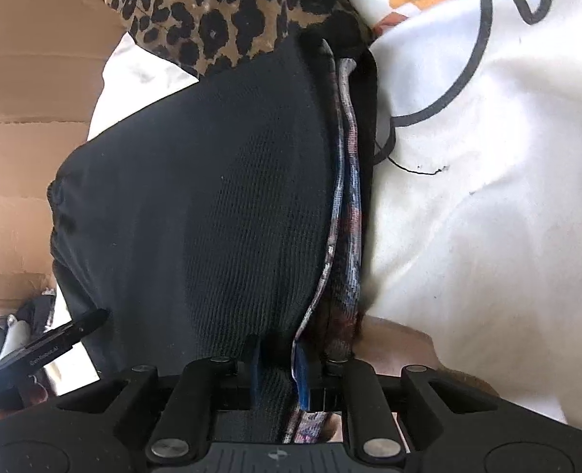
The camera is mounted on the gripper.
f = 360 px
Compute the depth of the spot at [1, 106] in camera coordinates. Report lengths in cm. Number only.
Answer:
36.7
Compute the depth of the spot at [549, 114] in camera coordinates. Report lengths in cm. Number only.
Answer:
8.2
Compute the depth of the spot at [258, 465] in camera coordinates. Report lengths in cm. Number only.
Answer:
5.1
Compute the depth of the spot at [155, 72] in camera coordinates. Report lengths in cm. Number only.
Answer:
29.8
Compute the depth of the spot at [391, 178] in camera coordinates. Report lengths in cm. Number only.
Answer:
13.2
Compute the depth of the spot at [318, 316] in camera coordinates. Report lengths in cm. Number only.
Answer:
14.1
